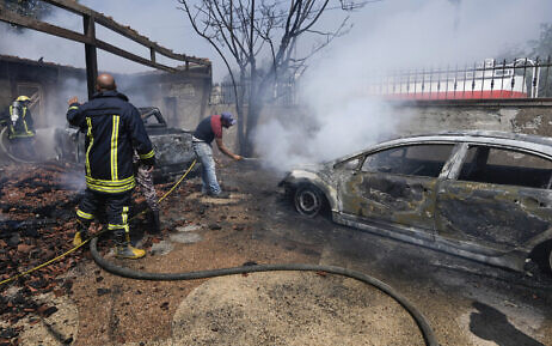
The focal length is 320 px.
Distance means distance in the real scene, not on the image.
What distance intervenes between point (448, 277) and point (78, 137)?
7.36 meters

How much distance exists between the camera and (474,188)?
12.0 feet

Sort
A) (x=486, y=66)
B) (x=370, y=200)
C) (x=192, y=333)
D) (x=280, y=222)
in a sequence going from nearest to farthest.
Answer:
(x=192, y=333) < (x=370, y=200) < (x=280, y=222) < (x=486, y=66)

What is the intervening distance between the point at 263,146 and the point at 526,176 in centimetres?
871

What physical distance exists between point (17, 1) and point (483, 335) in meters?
21.7

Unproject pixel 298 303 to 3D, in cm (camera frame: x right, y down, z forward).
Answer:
(19, 121, 312)

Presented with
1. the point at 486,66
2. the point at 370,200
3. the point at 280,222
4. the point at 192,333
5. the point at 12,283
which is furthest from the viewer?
the point at 486,66

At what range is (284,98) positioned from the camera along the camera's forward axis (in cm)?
1170

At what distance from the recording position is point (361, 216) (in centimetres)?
448

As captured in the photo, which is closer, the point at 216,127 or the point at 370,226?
the point at 370,226

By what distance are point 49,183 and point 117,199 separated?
4319 millimetres

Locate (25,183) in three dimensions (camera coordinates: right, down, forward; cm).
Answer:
(-544, 23, 653)

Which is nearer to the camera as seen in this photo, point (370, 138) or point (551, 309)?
point (551, 309)

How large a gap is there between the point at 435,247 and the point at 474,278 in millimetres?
452

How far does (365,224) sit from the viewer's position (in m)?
4.48

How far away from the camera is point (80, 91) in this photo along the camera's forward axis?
13.8 metres

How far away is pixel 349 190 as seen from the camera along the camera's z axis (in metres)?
4.56

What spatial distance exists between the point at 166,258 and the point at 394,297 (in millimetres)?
2574

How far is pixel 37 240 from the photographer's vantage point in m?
4.09

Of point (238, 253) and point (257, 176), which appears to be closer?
point (238, 253)

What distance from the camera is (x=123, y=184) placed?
3.60 metres

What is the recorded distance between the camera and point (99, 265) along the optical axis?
356cm

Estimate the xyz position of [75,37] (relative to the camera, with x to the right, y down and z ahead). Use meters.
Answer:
(-3.68, -2.48, 5.45)
